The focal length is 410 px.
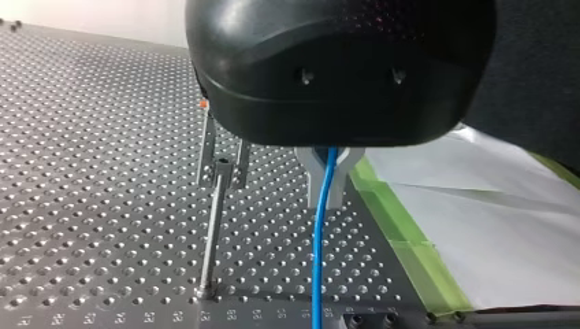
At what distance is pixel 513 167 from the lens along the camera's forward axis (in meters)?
0.720

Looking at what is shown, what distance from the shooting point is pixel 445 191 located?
0.576m

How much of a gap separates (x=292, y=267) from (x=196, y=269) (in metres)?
0.085

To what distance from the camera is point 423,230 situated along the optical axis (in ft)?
1.565

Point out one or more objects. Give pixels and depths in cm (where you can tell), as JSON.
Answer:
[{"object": "orange-tipped clip", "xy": [203, 135]}, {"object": "white sheet", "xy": [493, 240], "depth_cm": 49.7}, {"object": "plain post", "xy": [214, 226], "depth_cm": 29.6}]

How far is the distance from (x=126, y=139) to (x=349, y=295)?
1.064ft

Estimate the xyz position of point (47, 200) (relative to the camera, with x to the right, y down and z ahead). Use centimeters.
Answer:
(-22.7, 2.1, 38.3)

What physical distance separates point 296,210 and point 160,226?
143mm

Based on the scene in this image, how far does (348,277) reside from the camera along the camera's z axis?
384 mm

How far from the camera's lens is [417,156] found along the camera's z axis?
666mm

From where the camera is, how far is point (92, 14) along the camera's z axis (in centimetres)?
98.5

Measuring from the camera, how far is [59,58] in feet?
2.184

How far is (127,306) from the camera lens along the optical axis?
30.8 centimetres

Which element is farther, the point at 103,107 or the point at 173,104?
the point at 173,104

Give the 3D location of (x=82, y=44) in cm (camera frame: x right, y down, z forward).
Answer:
(-37.5, -23.5, 73.9)

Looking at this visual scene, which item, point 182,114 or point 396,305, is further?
point 182,114

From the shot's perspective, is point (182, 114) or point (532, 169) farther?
point (532, 169)

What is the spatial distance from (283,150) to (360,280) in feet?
0.779
